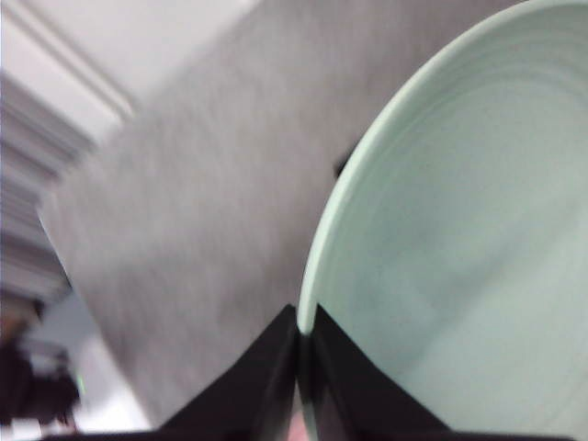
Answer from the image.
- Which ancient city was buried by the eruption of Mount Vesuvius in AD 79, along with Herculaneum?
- It was the Roman city of Pompeii.
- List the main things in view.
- Pale green plate, dark gripper, grey surface
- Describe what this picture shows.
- A pale green, round-edged dish fills the right side of the view, with a dark gripper at its lower edge and a blurry grey surface behind it.
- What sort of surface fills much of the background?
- A plain grey surface
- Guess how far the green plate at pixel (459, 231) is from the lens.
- approx. 15.0 cm
